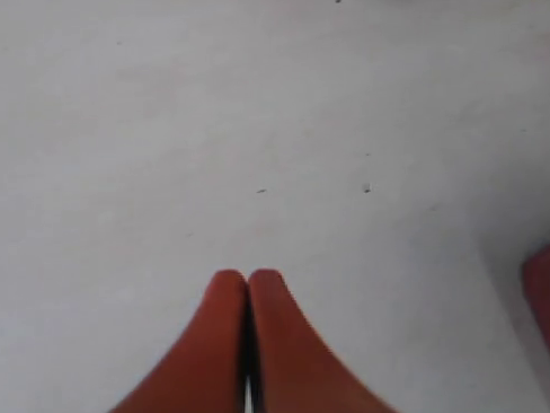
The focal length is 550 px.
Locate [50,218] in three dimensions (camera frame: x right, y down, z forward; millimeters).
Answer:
(-122, 6, 297)

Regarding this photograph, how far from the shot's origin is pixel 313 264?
0.323 meters

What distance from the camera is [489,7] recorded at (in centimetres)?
37.9

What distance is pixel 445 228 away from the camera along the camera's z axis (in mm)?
345

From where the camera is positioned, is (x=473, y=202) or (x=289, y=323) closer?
(x=289, y=323)

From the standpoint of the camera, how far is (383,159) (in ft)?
1.127

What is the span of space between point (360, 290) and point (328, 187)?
62 millimetres

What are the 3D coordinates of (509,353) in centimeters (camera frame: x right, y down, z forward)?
(13.5, 8.4, 33.9)

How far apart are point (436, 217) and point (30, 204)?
0.771ft

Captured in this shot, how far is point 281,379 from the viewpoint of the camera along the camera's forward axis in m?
0.078

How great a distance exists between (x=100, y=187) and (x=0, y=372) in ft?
0.345

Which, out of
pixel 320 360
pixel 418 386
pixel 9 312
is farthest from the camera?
pixel 418 386

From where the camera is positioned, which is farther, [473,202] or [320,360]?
[473,202]

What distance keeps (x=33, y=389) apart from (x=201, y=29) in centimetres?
22.0

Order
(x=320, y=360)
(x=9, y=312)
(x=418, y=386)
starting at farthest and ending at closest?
(x=418, y=386) → (x=9, y=312) → (x=320, y=360)

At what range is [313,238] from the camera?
0.326 m

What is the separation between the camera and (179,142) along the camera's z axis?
1.045ft

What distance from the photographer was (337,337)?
31.9 cm

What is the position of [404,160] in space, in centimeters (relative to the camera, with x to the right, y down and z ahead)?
(7.9, -2.8, 34.6)

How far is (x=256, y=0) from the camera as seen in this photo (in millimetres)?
344

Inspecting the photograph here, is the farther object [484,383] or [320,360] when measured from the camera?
[484,383]

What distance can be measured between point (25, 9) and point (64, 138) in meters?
0.082

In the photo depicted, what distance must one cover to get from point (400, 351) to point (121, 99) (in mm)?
214
